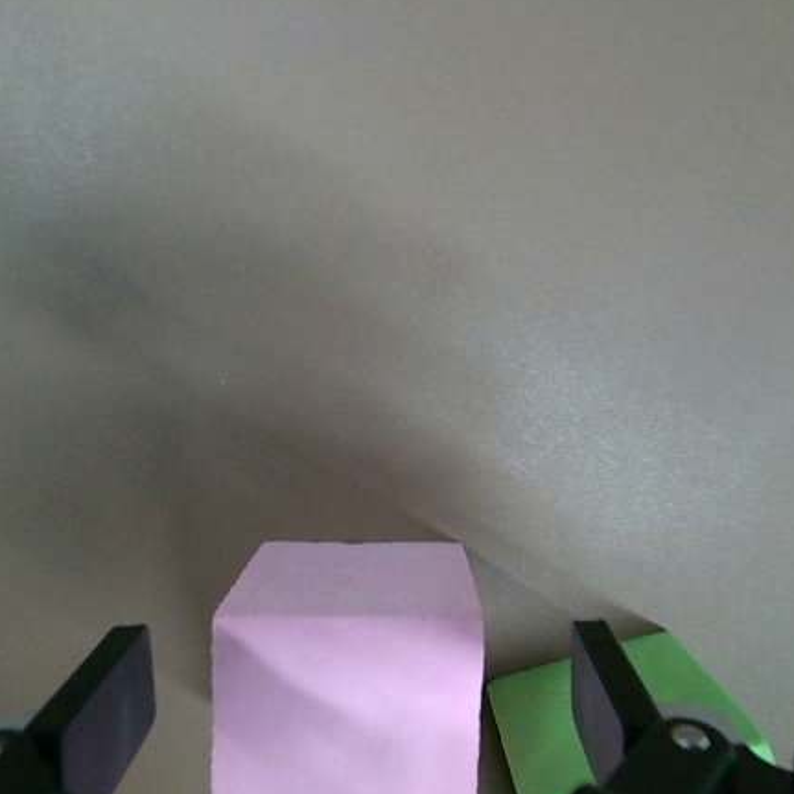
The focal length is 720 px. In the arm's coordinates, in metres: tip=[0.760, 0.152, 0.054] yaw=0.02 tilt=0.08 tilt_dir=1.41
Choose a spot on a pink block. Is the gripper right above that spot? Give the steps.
Pink block: at (349, 675)
Spot straight below the gripper: (364, 632)
Gap right in the picture ≈ -0.004 m
Gap up in the picture ≈ -0.009 m
Picture right, in the arm's axes = (cos(yaw), sin(yaw)) = (cos(0.02), sin(0.02)) = (1.000, 0.020)
Picture up, in the arm's axes = (-sin(yaw), cos(yaw)) = (-0.020, 1.000)
Move = gap right · picture right + gap up · picture up = -0.004 · (1.000, 0.020) + (-0.009) · (-0.020, 1.000) = (-0.004, -0.009) m
Target = tip + move = (0.760, 0.152) + (-0.004, -0.009) = (0.756, 0.143) m
Length of the move = √((-0.004)² + (-0.009)²) = 0.010 m
Lined up (within 0.02 m)? 0.010 < 0.02, so yes
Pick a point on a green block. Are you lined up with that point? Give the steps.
Green block: at (546, 721)
Spot straight below the gripper: (364, 632)
Gap right in the picture ≈ 0.047 m
Gap up in the picture ≈ -0.039 m
Picture right, in the arm's axes = (cos(yaw), sin(yaw)) = (cos(0.02), sin(0.02)) = (1.000, 0.020)
Picture up, in the arm's axes = (-sin(yaw), cos(yaw)) = (-0.020, 1.000)
Move = gap right · picture right + gap up · picture up = 0.047 · (1.000, 0.020) + (-0.039) · (-0.020, 1.000) = (0.048, -0.038) m
Target = tip + move = (0.760, 0.152) + (0.048, -0.038) = (0.808, 0.114) m
Length of the move = √(0.048² + (-0.038)²) = 0.061 m
Lined up (within 0.02 m)? 0.061 ≥ 0.02, so no
